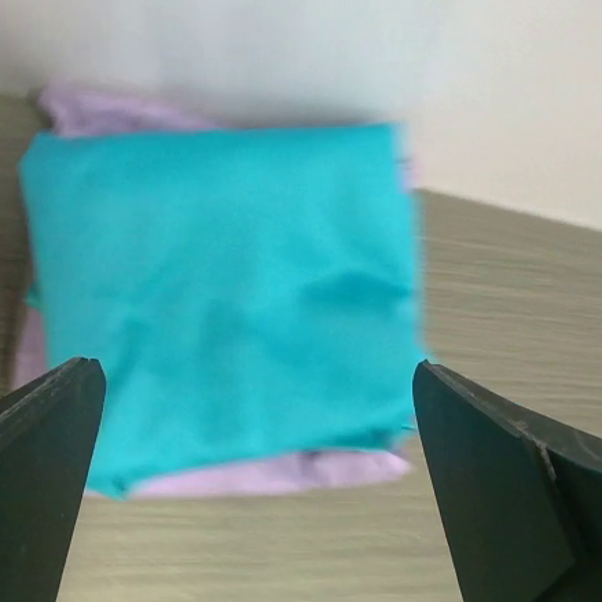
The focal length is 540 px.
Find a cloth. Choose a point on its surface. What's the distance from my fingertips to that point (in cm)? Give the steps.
Where the fingertips would meet: at (258, 373), depth ≈ 14.9 cm
Cloth: at (256, 331), depth ≈ 28.9 cm
Forward = object depth − fingertip depth = 28.9 − 14.9 = 14.0 cm
Right of the fingertips ≈ -0.4 cm
Down from the fingertips ≈ -0.5 cm
Total distance = √(forward² + right² + down²) = √(14.0² + (-0.4)² + (-0.5)²) = 14.0 cm
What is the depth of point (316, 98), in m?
0.327
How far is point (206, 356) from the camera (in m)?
0.279
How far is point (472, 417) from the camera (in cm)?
10.8
